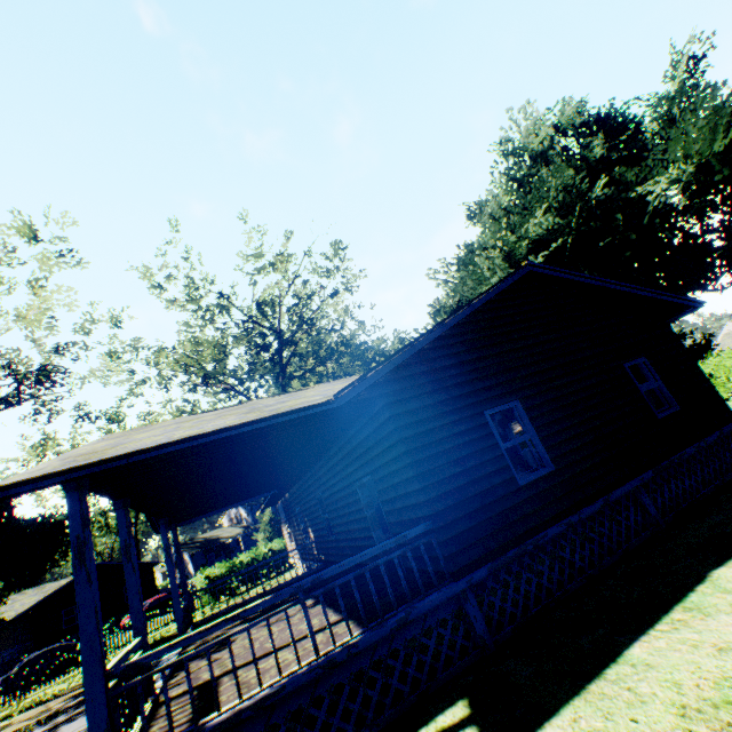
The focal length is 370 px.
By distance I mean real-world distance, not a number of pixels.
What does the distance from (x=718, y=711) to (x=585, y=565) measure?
12.7 ft

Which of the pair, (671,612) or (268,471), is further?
(268,471)

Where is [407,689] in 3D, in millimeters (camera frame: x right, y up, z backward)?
(601, -4652, -5270)

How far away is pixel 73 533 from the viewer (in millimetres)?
4805

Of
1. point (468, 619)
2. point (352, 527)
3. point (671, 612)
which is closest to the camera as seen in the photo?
point (671, 612)

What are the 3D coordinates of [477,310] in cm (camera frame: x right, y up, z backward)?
(273, 136, -897)

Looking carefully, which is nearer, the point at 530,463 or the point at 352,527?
the point at 352,527

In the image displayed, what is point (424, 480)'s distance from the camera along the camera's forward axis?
663cm

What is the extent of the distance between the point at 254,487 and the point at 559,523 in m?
9.53

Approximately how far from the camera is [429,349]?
7.98 m

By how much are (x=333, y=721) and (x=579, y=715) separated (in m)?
3.05

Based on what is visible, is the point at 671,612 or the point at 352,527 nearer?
the point at 671,612

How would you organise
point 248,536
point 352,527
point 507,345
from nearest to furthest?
point 507,345 → point 352,527 → point 248,536

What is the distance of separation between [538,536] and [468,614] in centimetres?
193

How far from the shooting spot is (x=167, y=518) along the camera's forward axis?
11.6 meters

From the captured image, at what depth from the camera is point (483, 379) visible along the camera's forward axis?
8.09 meters

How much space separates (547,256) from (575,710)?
26363 millimetres

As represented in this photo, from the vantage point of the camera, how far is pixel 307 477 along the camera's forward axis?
14.4m

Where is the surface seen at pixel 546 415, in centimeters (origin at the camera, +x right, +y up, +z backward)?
(403, -111, -820)

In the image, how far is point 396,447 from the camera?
276 inches

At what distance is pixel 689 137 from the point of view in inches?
848

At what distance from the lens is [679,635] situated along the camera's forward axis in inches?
176

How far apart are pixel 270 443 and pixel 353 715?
4.40 meters
